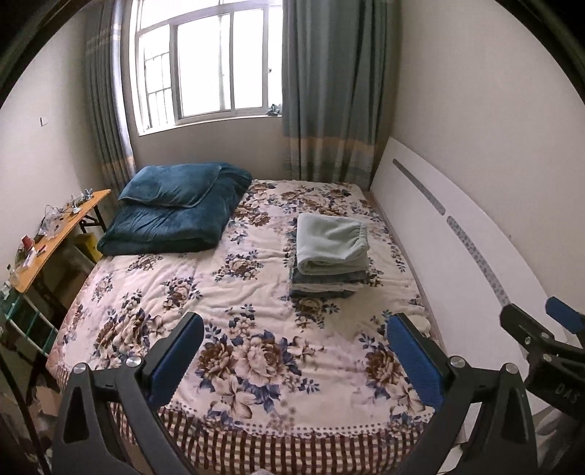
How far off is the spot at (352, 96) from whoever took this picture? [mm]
1306
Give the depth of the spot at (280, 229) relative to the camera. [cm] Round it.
120
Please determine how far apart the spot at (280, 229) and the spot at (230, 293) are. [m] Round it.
0.48
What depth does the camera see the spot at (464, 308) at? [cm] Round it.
63
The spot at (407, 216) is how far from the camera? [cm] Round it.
115
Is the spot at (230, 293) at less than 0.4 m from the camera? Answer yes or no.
no
